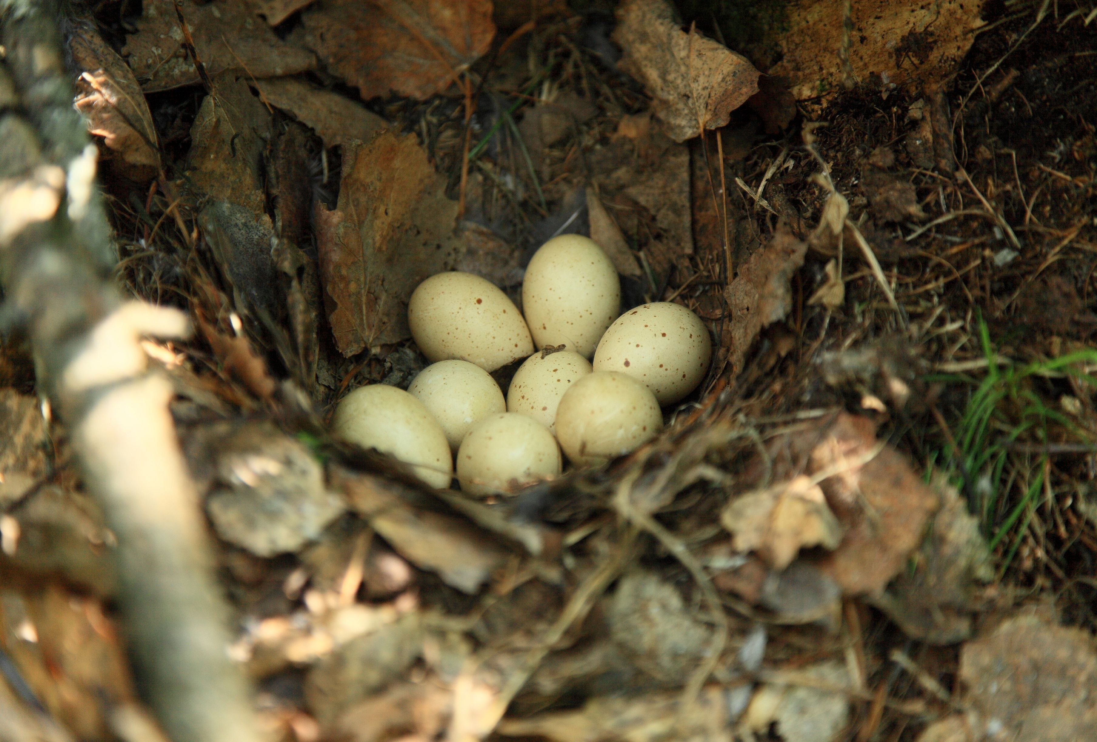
Q1. Which is greater in size, the cream colored egg at (467, 322) or the brown dead leaf at (382, 238)?
A1. brown dead leaf

Q2. I'd like to know the width of the brown dead leaf at (382, 238). (Unit: centimetres)
A2. 4

Q3. distance the clutch of eggs at (540, 383) and the brown dead leaf at (382, 238)
(Unit: centimetres)
A3. 7

Q4. Is the breadth of the cream colored egg at (467, 322) smaller than 5 centimetres?
A4. Yes

Q5. what is distance of the brown dead leaf at (382, 238) to the camera
(Unit: centimetres)
A5. 26

